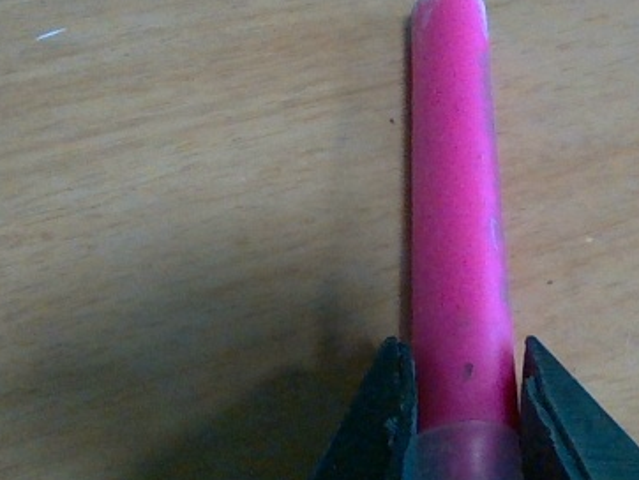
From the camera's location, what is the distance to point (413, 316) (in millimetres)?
107

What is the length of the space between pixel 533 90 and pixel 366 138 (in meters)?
0.04

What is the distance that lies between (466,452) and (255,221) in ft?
0.19

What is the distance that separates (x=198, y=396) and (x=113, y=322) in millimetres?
19

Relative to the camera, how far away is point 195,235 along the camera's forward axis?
12.6 centimetres

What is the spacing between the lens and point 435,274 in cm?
10.5

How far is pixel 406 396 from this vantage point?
8.5cm

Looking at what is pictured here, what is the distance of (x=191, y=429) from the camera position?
107 millimetres

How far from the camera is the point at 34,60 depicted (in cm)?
14.9

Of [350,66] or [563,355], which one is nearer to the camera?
[563,355]

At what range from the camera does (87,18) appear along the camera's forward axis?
15.5cm

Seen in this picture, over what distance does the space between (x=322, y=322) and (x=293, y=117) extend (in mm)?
45

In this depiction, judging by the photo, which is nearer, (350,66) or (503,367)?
(503,367)

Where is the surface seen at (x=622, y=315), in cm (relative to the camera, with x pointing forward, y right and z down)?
(11.6, 5.2, 1.3)

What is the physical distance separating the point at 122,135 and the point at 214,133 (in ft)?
0.06

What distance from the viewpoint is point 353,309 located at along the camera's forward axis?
4.64 inches

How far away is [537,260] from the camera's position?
0.12 metres

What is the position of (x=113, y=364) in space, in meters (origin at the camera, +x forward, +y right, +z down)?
(0.113, -0.032, 0.019)

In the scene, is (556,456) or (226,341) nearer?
(556,456)

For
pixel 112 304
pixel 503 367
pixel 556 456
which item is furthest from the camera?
pixel 112 304

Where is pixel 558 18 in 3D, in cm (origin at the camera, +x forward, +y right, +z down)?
(15.8, 5.5, -5.1)

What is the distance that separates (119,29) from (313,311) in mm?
79

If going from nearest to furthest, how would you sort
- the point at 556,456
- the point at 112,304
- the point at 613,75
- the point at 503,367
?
the point at 556,456, the point at 503,367, the point at 112,304, the point at 613,75
